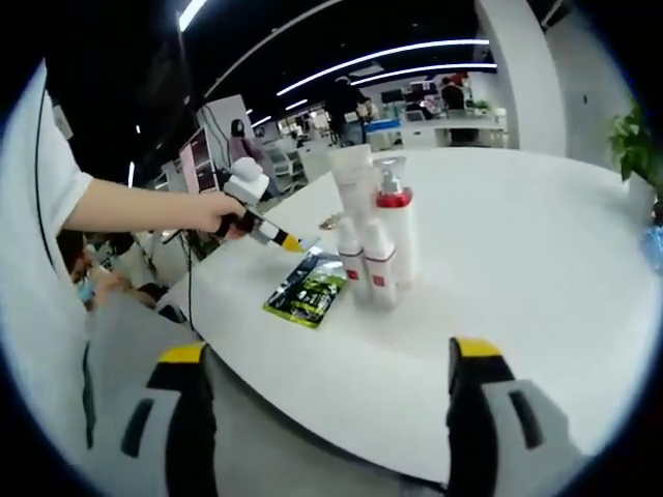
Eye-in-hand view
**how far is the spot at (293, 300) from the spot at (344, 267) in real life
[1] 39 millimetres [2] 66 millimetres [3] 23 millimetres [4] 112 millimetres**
4

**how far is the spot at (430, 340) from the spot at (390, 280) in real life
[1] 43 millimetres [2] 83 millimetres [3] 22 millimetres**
2

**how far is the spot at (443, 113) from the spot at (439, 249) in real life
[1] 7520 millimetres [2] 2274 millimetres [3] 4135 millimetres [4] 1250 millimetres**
3

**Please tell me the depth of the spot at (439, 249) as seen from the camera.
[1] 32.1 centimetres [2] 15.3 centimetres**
1

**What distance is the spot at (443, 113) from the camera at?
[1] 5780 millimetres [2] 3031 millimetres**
2

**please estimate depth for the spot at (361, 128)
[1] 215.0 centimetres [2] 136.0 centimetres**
1

